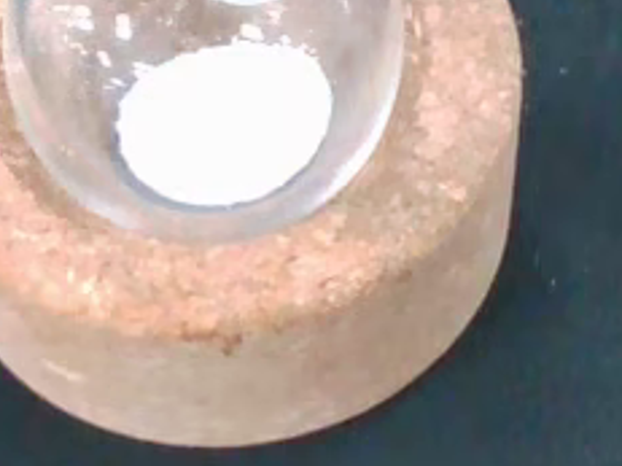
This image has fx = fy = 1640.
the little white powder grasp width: 0.018 metres
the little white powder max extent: 0.026 metres
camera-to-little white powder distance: 0.191 metres
